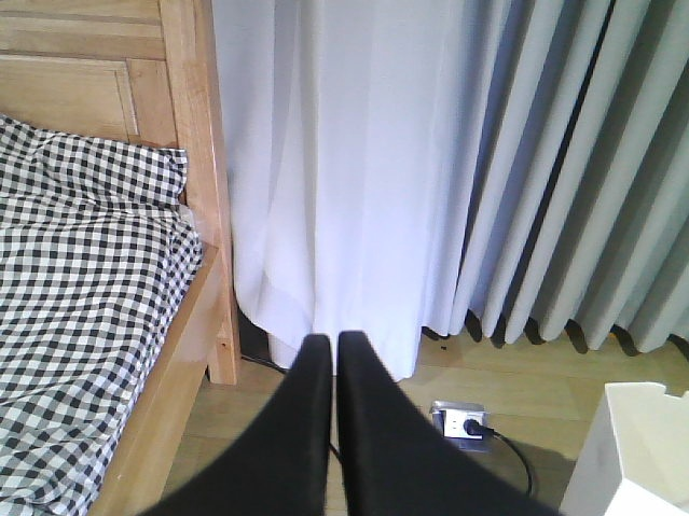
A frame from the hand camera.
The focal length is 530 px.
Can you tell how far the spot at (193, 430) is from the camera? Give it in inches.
46.1 in or so.
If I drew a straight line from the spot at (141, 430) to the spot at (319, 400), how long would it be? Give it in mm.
About 684 mm, straight-line.
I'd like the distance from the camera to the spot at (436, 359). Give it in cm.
Roughly 138.8 cm.
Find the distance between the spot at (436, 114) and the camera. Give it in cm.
Its depth is about 94.0 cm.
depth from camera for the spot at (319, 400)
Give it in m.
0.089 m, roughly.
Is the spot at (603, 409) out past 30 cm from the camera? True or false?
True.
